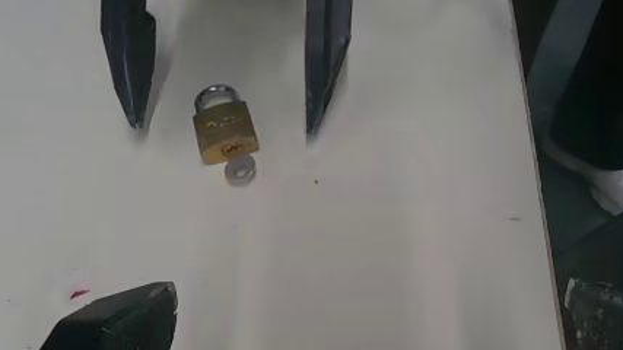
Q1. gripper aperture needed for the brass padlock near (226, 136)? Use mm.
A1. 22 mm

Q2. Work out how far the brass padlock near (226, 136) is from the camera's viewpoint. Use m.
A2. 0.227 m

